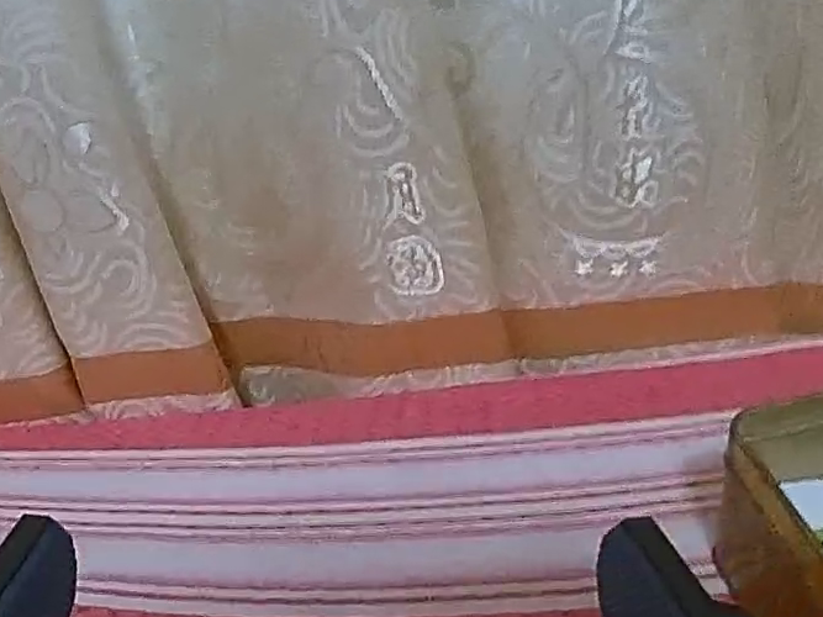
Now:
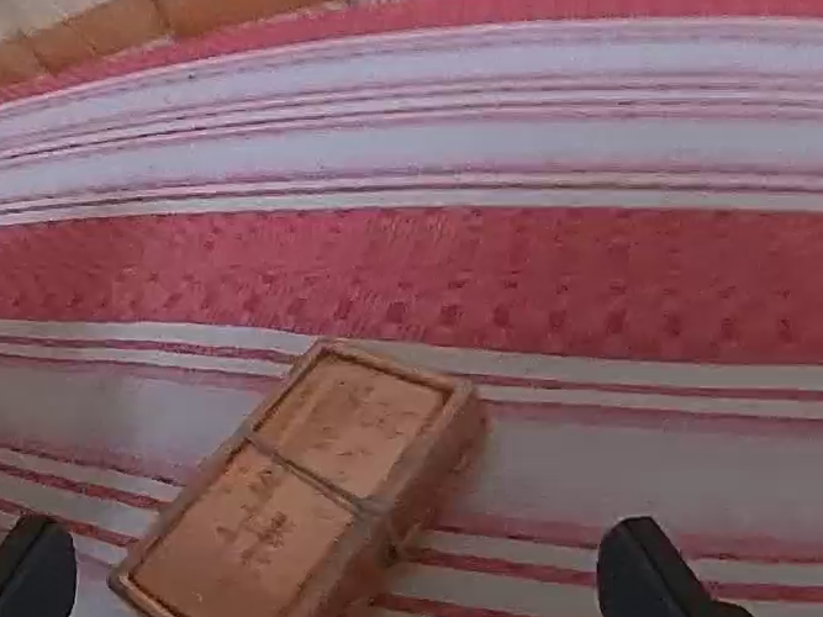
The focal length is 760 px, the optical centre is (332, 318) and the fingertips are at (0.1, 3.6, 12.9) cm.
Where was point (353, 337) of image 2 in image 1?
out of view
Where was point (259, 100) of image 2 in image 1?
[17, 499]
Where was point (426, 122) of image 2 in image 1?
[138, 537]
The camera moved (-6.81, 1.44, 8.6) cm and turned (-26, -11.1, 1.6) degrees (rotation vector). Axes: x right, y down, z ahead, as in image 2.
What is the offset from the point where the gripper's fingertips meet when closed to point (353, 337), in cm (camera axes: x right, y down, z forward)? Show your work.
Same point in image 1: out of view, so can't triangulate
Depth by eye ~ 19.3 cm
Right of the camera = (x - centre x) * depth / focal length = (353 - 332) * 19.3 / 760 = 0.5 cm
Down from the camera = (y - centre y) * depth / focal length = (337 - 318) * 19.3 / 760 = 0.5 cm
Offset = (right, down, depth) - fingertips = (0.5, 0.5, 19.3) - (0.1, 3.6, 12.9) = (0.4, -3.1, 6.4) cm
Would the fingertips close on that exact spot? no
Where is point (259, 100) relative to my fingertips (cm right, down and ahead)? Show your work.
Same point in image 1: (17, 499)
Lens distortion: too large to triangulate
Depth by eye ~ 30.2 cm
Right of the camera ~ -3.0 cm
Down from the camera ~ -8.9 cm
Offset = (right, down, depth) - fingertips = (-3.0, -8.9, 30.2) - (0.1, 3.6, 12.9) = (-3.1, -12.5, 17.3) cm
Would the fingertips close on that exact spot? no
